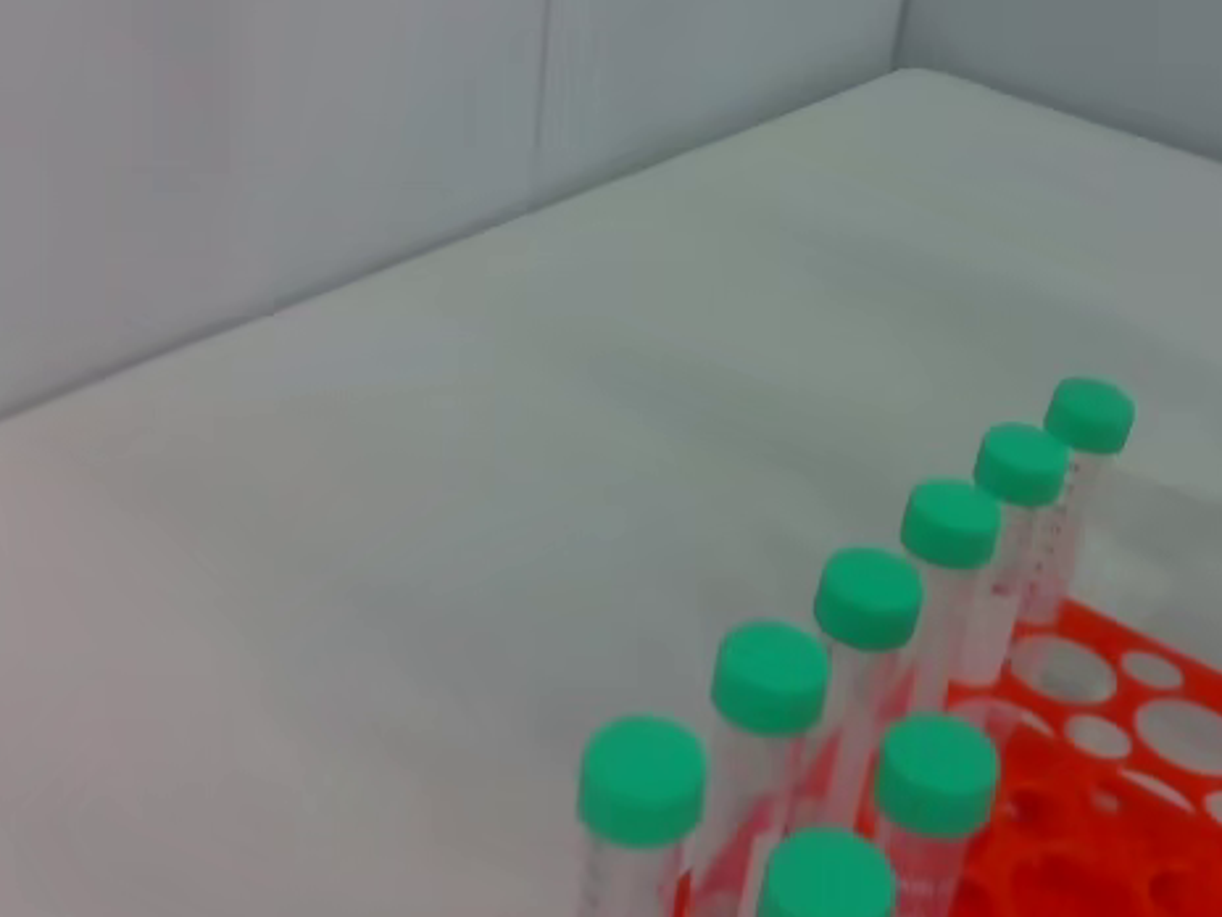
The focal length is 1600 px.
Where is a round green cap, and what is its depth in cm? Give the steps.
Position in the image: (828, 889)
Edges: (762, 887), (890, 916)
Apparent span = √((890 - 762)² + (916 - 887)²) = 131 px
Physical span ≈ 2.0 cm
Depth = focal length · physical span / apparent span = 1600 · 2.0 / 131 = 24.4 cm
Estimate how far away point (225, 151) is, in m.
0.56
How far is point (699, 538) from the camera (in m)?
0.53
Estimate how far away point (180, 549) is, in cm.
48.2
